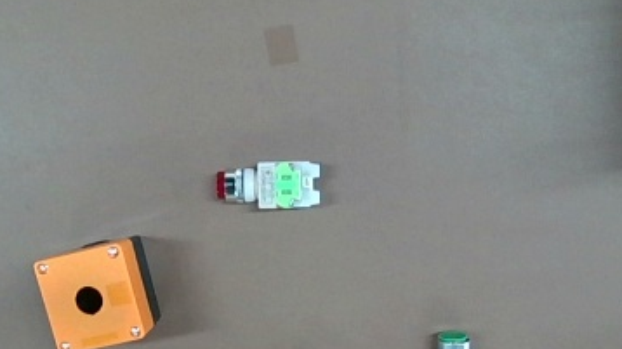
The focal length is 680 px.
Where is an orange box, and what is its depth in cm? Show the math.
Position in the image: (94, 287)
Edges: (85, 248), (111, 345)
Size in pixels = √((111 − 85)² + (345 − 248)²) = 100 px
True size ≈ 7.7 cm
Depth = focal length × true size / size in pixels = 680 × 7.7 / 100 = 52.4 cm
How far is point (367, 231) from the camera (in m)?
0.563
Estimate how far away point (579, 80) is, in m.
0.535
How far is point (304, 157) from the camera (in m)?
0.554
